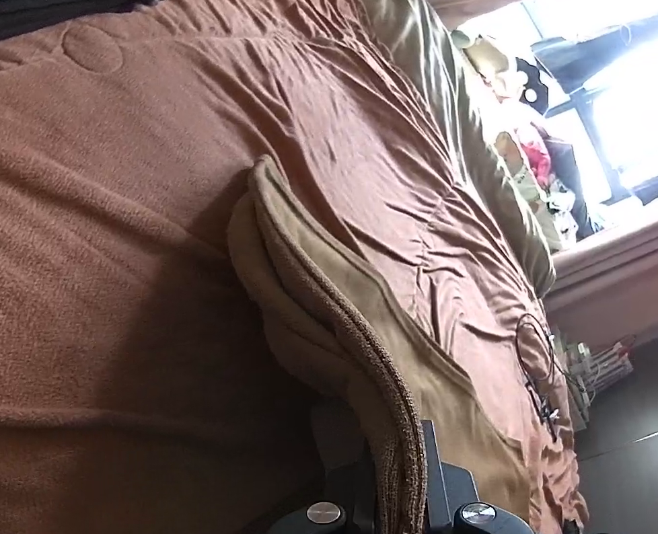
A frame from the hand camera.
**Let me know the depth of the spot at pixel [613, 150]. (in cm)**
198.6cm.

**The spot at pixel [285, 109] is how far from the camera? (in cm)**
42.2cm.

**Can you estimate how far the spot at pixel [206, 257] is from the spot at pixel [70, 306]? (in cm)**
10.4cm.

